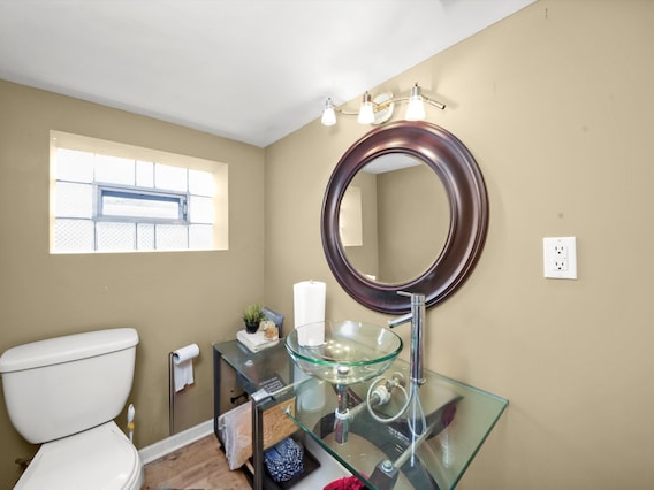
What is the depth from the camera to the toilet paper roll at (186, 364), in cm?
170.0
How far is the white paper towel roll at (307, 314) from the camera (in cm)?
143.8
